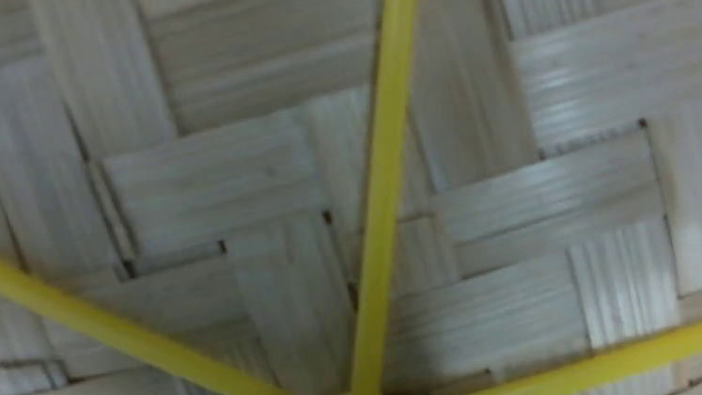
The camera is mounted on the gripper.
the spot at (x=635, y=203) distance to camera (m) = 0.118
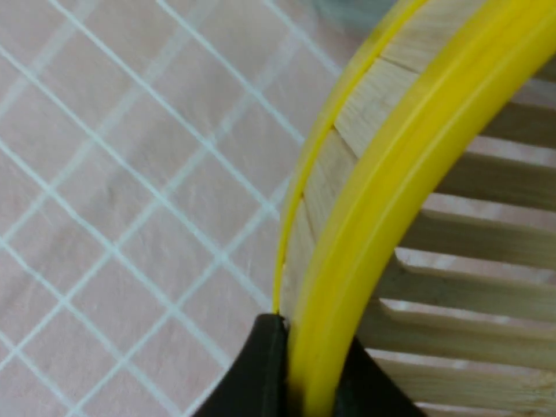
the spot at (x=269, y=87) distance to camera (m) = 0.307
